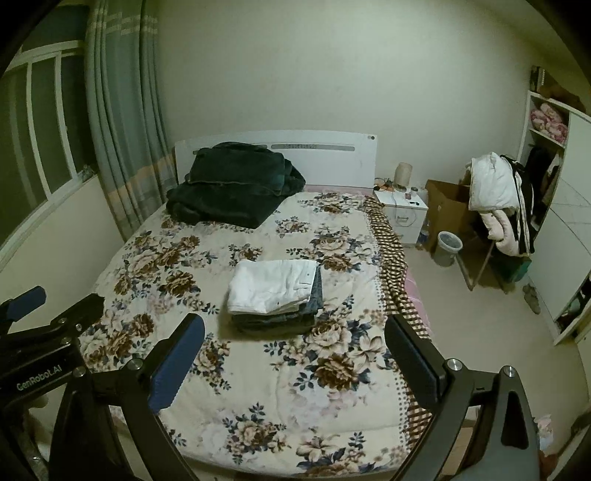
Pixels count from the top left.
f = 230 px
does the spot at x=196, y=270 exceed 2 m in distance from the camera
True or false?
False.

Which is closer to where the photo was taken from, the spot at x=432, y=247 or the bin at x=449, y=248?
The bin at x=449, y=248.

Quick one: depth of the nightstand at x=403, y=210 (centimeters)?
Approximately 173.3 cm.

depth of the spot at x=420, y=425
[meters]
Approximately 0.551 m.

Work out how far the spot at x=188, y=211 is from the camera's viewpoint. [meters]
Approximately 1.478 m.

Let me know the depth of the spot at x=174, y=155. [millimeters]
Approximately 1944 mm.

